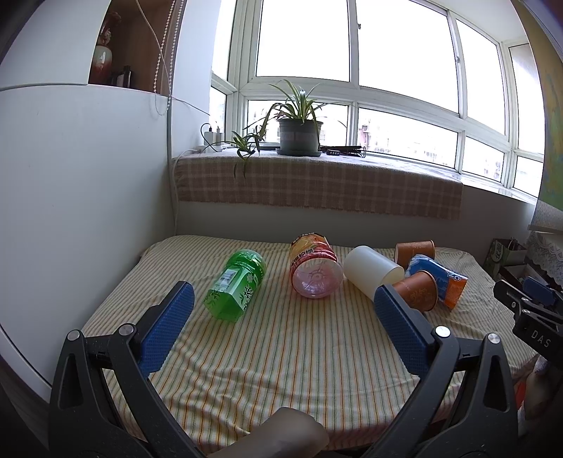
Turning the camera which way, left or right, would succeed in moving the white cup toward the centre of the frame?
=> right
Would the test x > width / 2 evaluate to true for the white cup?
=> yes
